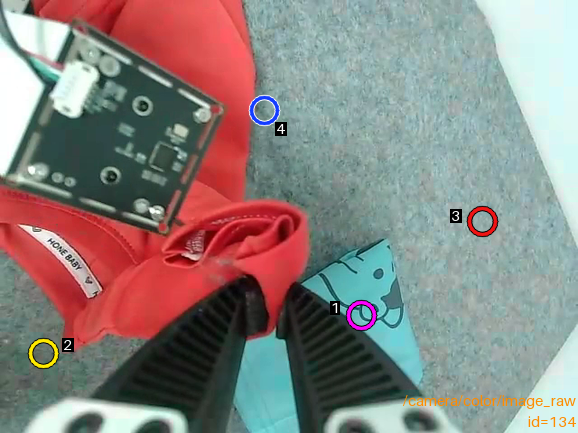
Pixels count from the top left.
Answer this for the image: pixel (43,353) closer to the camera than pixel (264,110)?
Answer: yes
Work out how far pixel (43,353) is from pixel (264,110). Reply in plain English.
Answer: My estimate is 0.218 m.
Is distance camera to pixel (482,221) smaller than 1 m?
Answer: yes
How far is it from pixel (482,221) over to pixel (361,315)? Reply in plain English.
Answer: They're about 0.179 m apart.
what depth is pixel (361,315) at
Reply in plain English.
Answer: Looks like 0.341 m.
